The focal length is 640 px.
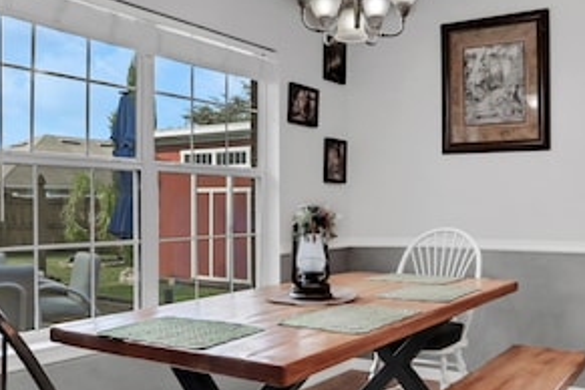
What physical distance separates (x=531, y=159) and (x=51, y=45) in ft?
8.89

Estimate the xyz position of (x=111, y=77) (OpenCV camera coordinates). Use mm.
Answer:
(-839, -548, 3087)

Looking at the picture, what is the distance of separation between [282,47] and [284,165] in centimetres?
73

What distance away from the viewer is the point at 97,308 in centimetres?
301

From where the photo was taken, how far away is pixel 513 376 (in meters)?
2.46

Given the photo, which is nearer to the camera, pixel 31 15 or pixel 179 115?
pixel 31 15

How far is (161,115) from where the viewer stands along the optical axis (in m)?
3.33

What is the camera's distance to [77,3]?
2867mm

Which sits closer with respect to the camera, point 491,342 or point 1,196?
point 1,196

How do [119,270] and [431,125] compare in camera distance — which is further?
[431,125]

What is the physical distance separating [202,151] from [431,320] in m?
1.78

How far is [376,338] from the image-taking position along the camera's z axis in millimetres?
1900

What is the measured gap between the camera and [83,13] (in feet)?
9.50

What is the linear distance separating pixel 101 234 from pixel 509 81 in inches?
100

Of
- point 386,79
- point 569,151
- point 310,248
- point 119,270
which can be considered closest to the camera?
point 310,248

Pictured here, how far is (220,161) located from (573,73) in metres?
2.13

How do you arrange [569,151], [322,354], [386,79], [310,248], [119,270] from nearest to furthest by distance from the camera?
[322,354], [310,248], [119,270], [569,151], [386,79]

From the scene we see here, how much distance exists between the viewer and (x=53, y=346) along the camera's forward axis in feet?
8.88

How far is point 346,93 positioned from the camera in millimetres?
4554

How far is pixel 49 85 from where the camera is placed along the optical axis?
2.85 meters

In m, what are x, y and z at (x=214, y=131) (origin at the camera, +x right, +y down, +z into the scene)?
(-0.43, -0.35, 3.64)

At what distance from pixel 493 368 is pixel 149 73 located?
2.11 m

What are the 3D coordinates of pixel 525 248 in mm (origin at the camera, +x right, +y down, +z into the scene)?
(1431, 327, 3828)
